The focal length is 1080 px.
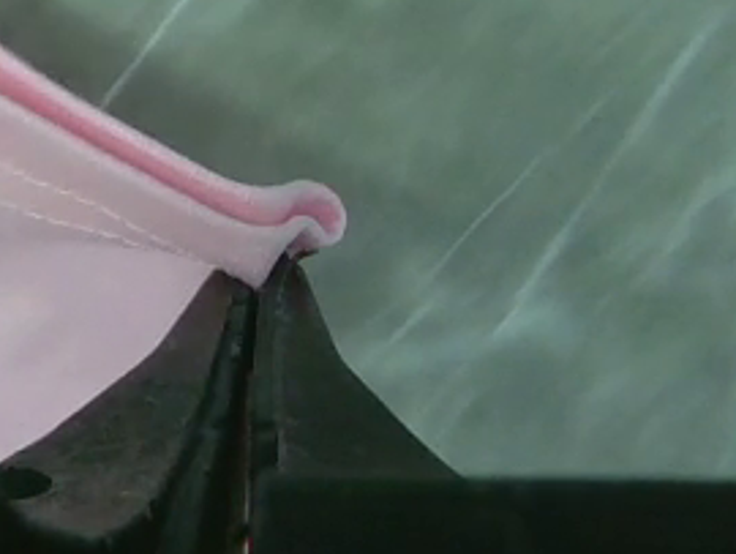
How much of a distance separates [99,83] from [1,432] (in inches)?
3.31

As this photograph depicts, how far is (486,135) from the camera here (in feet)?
0.91

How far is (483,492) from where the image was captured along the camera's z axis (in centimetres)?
3.5

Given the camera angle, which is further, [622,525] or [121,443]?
[121,443]

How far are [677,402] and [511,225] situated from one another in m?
0.07

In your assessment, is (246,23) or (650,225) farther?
(650,225)

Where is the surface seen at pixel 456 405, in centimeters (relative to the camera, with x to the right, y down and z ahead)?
(2.3, 3.3, 29.3)

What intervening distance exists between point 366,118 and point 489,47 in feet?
0.12

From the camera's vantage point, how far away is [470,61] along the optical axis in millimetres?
270

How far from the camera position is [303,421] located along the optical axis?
9.1 cm

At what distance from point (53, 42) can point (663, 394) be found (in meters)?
0.19

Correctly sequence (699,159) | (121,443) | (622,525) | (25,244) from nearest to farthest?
(622,525), (121,443), (25,244), (699,159)

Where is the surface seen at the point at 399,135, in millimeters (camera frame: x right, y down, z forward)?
(8, -36, 271)

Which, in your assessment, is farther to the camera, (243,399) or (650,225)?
(650,225)

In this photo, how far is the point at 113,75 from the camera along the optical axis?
249mm

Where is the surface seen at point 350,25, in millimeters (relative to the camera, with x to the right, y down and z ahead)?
(-4, -62, 260)

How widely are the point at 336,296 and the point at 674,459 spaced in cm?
11.1

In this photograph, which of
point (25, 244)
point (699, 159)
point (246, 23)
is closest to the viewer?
point (25, 244)

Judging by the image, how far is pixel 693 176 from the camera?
29.4cm

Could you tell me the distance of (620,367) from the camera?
0.993 ft

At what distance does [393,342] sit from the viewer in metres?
0.28

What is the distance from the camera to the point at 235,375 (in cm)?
10.6

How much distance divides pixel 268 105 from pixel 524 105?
0.220 ft
